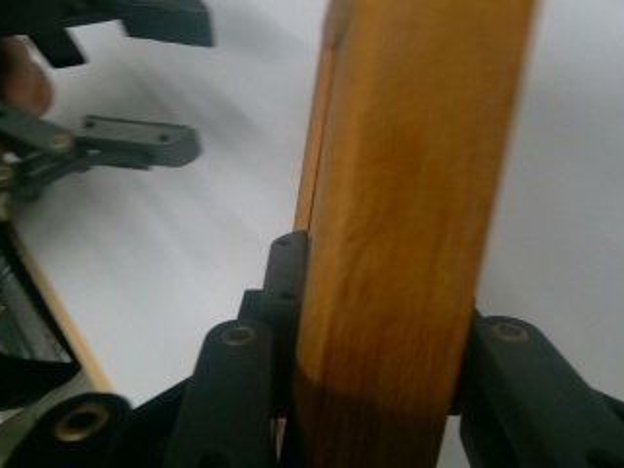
Q: I'm wondering how far the spot at pixel (486, 262) is from the spot at pixel (203, 192). In cm, please.
A: 14.4 centimeters.
Q: Which one is less deep in the scene, the spot at pixel (375, 215) or the spot at pixel (16, 28)?
A: The spot at pixel (375, 215).
Q: Distance of the spot at pixel (16, 28) relative to the spot at pixel (385, 215) (cm)?
A: 18.9 centimeters.
Q: What's the depth to the spot at pixel (203, 192) (cm)?
A: 22.7 centimeters.
Q: Is the distance from the camera to the spot at pixel (385, 215) greater than the distance to the spot at pixel (589, 309)? Return a boolean.
A: False
Q: Distance, the spot at pixel (589, 309) to the spot at pixel (375, 215) (cm)?
A: 13.5 centimeters.
Q: Tell me how far into the scene the spot at pixel (75, 158) sits, measured from the camera. In cm, please.
A: 15.6 centimeters.
